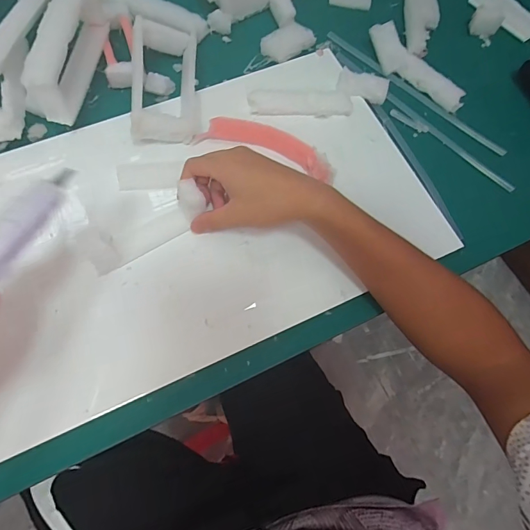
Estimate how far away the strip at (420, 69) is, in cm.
49.7
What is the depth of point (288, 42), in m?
0.505
